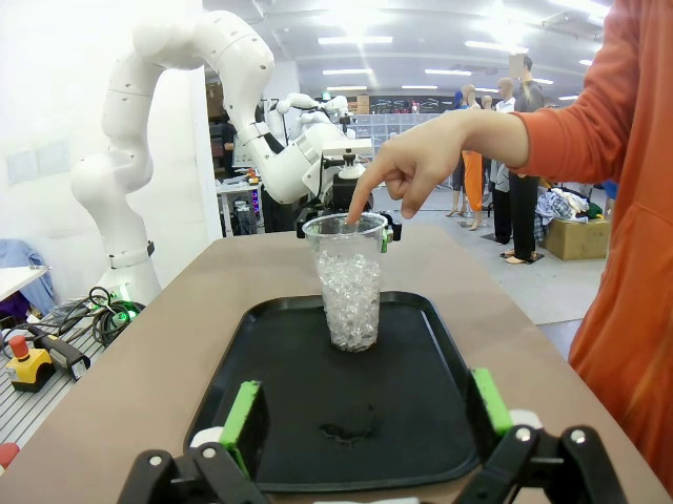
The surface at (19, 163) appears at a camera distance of 1.7 meters.
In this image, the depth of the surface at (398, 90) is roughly 5.1 meters.
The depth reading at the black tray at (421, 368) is 0.4 meters.
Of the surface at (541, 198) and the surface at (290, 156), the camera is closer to the surface at (290, 156).
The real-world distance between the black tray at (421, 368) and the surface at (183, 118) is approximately 1.7 meters.
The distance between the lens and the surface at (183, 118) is 1.7 meters.
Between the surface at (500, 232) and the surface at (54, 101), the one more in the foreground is the surface at (54, 101).
